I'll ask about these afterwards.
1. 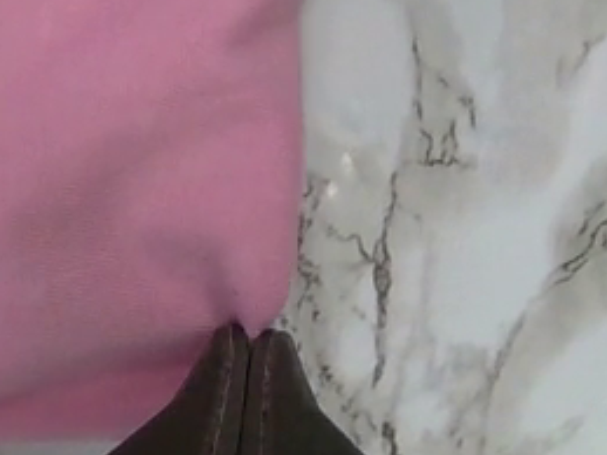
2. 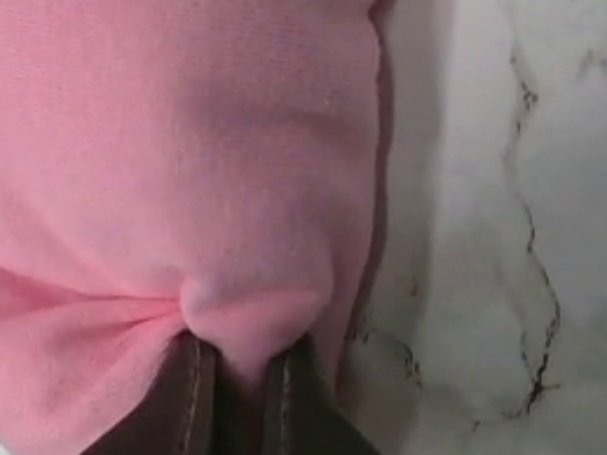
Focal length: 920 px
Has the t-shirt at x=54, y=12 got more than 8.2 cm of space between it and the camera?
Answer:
Yes.
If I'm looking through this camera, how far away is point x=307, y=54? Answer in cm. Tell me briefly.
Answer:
Close to 12.7 cm.
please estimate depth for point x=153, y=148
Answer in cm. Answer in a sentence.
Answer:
That's 12.3 cm.
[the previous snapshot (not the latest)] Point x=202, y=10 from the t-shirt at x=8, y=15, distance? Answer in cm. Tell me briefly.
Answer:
Around 3.1 cm, point to point.
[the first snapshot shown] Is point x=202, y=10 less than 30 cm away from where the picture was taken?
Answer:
Yes.
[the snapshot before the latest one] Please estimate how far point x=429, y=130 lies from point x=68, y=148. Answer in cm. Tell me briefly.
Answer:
About 8.3 cm.
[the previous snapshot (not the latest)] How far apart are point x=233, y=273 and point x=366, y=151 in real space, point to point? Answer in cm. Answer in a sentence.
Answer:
My estimate is 5.3 cm.
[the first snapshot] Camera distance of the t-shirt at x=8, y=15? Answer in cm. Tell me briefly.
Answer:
Approximately 14.3 cm.
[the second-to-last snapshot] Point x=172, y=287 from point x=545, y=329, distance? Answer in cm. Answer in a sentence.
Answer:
They're about 10.8 cm apart.
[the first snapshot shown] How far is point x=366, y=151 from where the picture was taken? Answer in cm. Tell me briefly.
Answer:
About 19.4 cm from the camera.
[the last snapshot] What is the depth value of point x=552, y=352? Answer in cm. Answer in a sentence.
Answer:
The depth is 13.8 cm.
